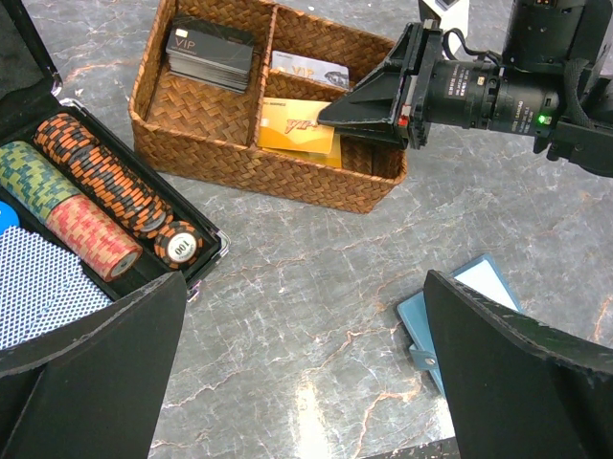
From the wicker tray located at x=281, y=176, how far is the surface at x=498, y=276?
Answer: 0.281 m
Tell me if the wicker tray located at x=281, y=176 is nearer to the camera than 0.24 m.
Answer: no
Along the viewing direction, how far away is the surface at x=451, y=386?
Answer: 0.121 m
Let me know the depth of the surface at x=391, y=167.
Answer: 0.443 m
Please determine how far apart the gold cards located at x=295, y=129 and the surface at x=391, y=167 are.
Answer: 0.110 m
Quick one: depth of the gold cards located at x=295, y=129?
Answer: 0.423 m
